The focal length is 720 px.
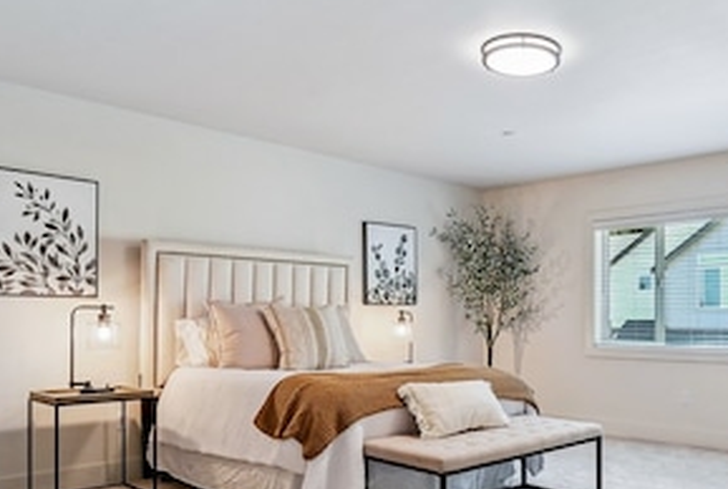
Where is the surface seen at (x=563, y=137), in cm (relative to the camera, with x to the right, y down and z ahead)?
(145, -77, 511)

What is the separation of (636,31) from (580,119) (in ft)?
4.70

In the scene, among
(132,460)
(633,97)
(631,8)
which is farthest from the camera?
(132,460)

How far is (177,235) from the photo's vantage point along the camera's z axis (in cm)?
526

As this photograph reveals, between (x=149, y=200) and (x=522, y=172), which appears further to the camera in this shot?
(x=522, y=172)

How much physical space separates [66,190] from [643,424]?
4499 mm

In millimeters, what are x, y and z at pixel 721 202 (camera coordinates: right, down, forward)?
(2803, -346, 5246)

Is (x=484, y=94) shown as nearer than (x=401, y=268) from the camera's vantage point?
Yes

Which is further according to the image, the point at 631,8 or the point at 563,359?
the point at 563,359

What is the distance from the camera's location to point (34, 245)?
4697mm

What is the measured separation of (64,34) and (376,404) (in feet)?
7.44

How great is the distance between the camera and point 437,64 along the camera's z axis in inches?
152

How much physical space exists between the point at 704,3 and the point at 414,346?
418cm

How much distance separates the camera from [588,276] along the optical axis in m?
6.21

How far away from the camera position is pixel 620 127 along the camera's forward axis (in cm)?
476

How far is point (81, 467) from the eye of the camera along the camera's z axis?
4.75 meters

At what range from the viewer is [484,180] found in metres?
6.73

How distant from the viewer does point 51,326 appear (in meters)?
4.77

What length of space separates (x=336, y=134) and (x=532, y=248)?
2295mm

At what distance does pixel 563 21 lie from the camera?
3212mm

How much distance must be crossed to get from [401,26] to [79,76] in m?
2.00

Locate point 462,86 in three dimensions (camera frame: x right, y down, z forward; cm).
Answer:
(59, -89, 419)

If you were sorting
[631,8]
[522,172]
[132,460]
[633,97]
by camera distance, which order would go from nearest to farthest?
[631,8] < [633,97] < [132,460] < [522,172]
